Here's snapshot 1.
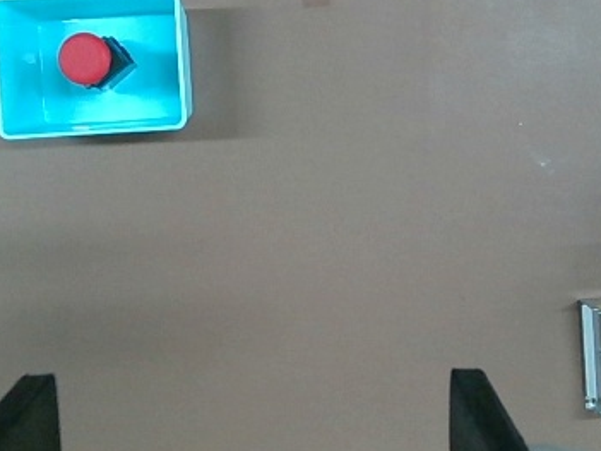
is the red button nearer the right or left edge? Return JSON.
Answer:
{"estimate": "left"}
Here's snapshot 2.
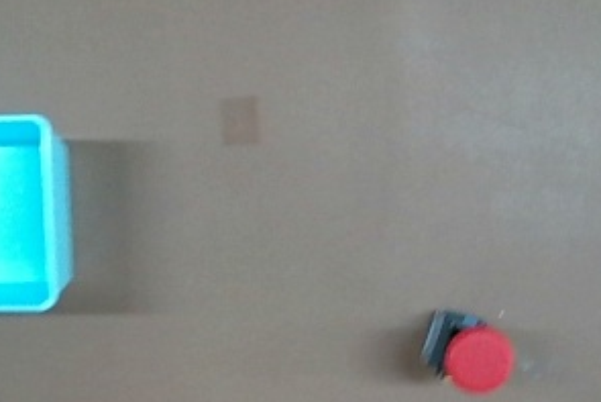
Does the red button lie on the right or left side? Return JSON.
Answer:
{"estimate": "right"}
